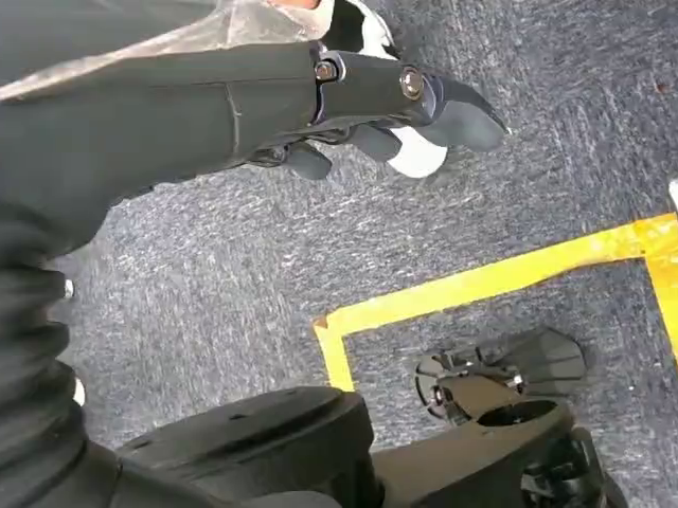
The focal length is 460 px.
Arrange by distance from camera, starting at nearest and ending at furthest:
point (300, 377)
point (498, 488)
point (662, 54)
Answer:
1. point (498, 488)
2. point (662, 54)
3. point (300, 377)

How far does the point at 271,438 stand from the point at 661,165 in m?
0.55

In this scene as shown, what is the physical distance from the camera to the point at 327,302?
29.20 inches

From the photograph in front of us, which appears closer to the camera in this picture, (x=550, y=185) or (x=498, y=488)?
(x=498, y=488)

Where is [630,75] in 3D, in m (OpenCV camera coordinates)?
(0.346, -0.212, 0.508)

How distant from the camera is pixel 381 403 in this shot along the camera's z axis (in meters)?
0.69

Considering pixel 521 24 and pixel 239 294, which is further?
pixel 239 294

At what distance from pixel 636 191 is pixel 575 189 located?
0.218 ft

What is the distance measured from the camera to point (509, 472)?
7.31 inches

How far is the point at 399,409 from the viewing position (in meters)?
0.67

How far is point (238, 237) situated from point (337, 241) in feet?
0.70

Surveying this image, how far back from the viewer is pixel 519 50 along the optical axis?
57.6 cm

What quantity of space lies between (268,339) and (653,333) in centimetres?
58.2

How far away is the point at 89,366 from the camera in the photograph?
1097 millimetres

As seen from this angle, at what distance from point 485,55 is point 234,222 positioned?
0.51m

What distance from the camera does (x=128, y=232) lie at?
1.01 meters

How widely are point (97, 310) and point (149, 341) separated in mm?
190

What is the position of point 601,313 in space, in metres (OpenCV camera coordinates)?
(0.320, 0.073, 0.527)

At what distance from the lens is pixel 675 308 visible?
0.48 meters

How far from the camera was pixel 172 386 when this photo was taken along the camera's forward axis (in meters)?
0.94

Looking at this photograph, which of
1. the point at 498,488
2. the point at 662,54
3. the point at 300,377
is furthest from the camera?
the point at 300,377

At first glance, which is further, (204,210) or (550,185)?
(204,210)

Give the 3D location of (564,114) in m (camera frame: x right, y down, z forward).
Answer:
(0.283, -0.175, 0.547)
